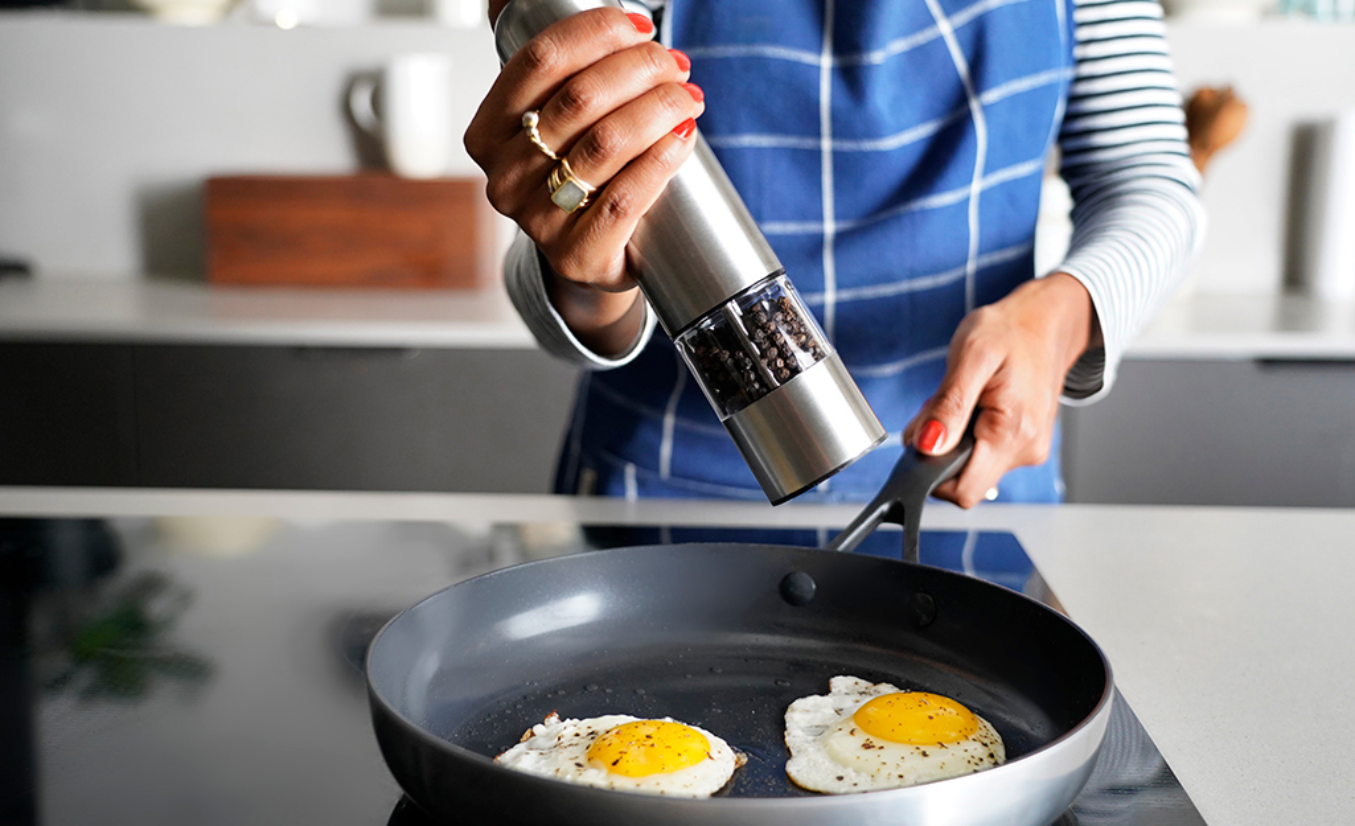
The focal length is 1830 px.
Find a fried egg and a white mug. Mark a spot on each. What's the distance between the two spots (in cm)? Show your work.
Fried egg: pixel (625, 755), depth ≈ 64.6 cm
White mug: pixel (411, 114), depth ≈ 164.6 cm
Gap across the image ≈ 44.8 cm
Depth gap = 164.6 - 64.6 = 100.0 cm
Total distance = √(gap across the image² + depth gap²) = √(44.8² + 100.0²) = 109.6 cm
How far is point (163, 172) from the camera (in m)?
1.786
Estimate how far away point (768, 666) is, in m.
0.718
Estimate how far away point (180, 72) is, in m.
1.756
